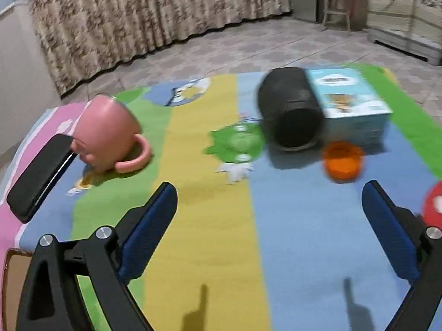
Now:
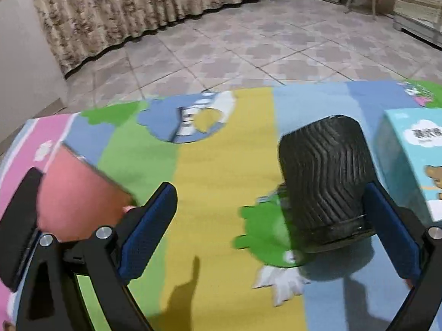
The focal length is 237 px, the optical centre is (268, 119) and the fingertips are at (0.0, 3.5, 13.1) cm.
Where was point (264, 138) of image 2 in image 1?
[229, 98]
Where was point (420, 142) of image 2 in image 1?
[328, 84]
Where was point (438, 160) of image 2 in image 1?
[341, 91]
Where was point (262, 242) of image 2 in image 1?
[223, 149]
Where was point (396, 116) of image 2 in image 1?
[313, 72]
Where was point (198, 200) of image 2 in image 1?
[183, 132]
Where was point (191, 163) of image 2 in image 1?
[181, 115]
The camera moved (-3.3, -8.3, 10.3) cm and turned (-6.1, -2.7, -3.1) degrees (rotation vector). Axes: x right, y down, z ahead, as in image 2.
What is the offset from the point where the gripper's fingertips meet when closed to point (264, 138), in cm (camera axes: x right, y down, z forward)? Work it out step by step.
Same point in image 1: (229, 98)
Lens distortion: small
With the camera's turn undone = (229, 98) rotated by (6.1, 2.7, 3.1) degrees = (242, 71)
Shift in y = 71 − 138 = -67 px
Pixels from centre = 71 − 119 = -48 px
Depth = (focal length × move down − pixels from centre × move ahead) ÷ shift = (237 × (-8.3) − (-48) × 10.3) ÷ (-67) = (-1967.1 − (-494.4)) ÷ (-67) = -1472.7 ÷ (-67) = 22.0 cm
Right of the camera = (x − centre x) × depth ÷ focal length = (264 − 268) × 22.0 ÷ 237 = -0.4 cm
Down from the camera = (y − centre y) × depth ÷ focal length = (138 − 119) × 22.0 ÷ 237 = 1.8 cm
Offset = (right, down, depth) − fingertips = (-0.4, 1.8, 22.0) − (0.0, 3.5, 13.1) = (-0.4, -1.7, 8.9) cm
Between the fingers? no
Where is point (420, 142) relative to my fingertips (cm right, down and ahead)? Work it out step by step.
Same point in image 1: (328, 84)
Lens distortion: too large to triangulate
Estimated depth ≈ 15.2 cm
Right of the camera ≈ 11.6 cm
Down from the camera ≈ 1.8 cm
Offset = (right, down, depth) − fingertips = (11.6, 1.8, 15.2) − (0.0, 3.5, 13.1) = (11.6, -1.7, 2.1) cm
Between the fingers? no
